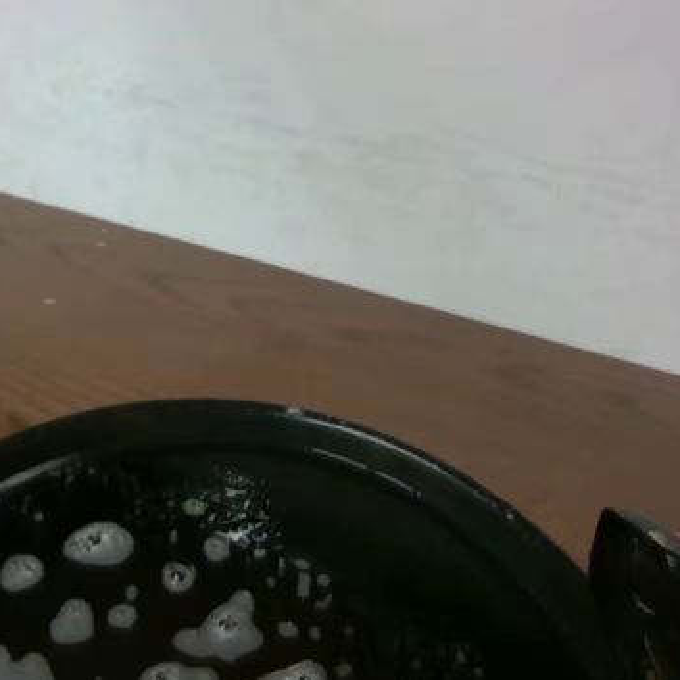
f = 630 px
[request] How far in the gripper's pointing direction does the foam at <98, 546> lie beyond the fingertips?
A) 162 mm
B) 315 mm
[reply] A
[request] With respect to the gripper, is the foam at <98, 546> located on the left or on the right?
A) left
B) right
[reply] A
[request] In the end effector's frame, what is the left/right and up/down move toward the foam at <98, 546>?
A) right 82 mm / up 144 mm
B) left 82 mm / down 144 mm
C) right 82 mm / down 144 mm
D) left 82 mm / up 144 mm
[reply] B
